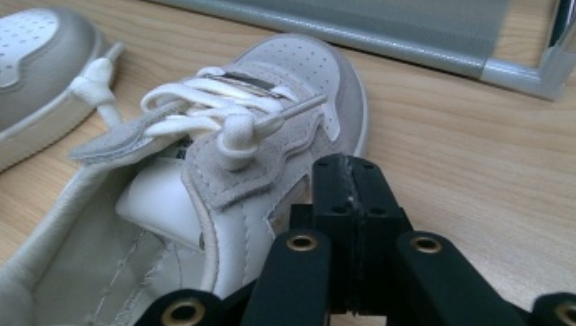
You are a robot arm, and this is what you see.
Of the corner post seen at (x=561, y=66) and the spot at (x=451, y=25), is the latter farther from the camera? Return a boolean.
true
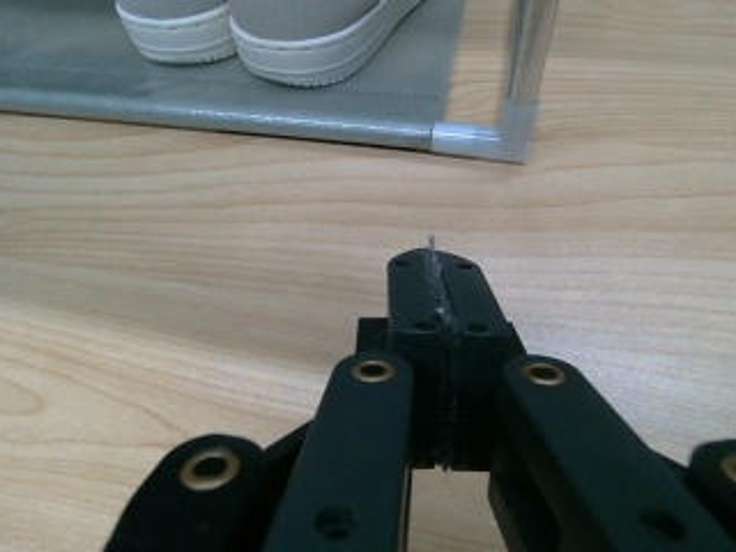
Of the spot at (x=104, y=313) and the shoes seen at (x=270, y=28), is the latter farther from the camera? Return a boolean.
true
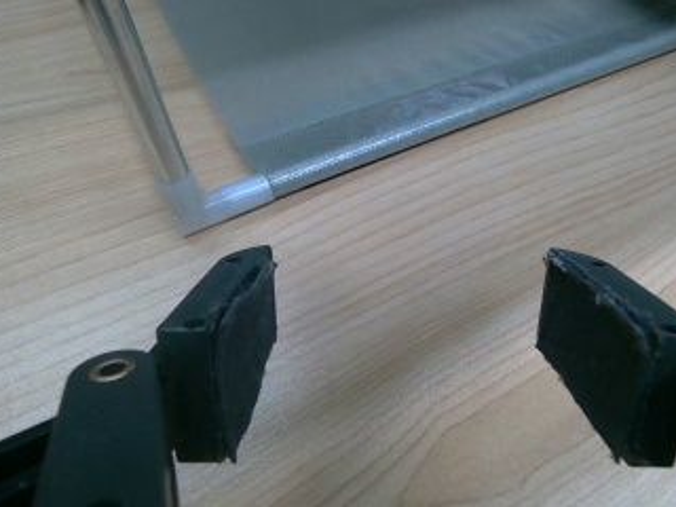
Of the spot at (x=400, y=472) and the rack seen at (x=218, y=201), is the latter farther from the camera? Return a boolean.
true
